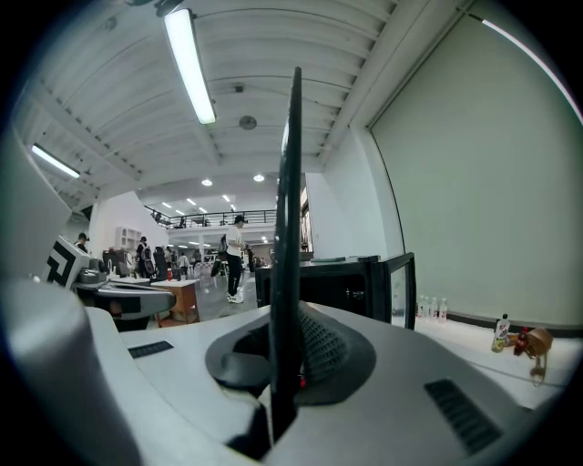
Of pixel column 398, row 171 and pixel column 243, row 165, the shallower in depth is pixel column 398, row 171.
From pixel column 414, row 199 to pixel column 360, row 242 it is 0.87 meters.
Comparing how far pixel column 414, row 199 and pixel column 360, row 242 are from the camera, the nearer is pixel column 414, row 199.
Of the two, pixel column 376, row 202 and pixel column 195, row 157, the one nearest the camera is pixel column 376, row 202.
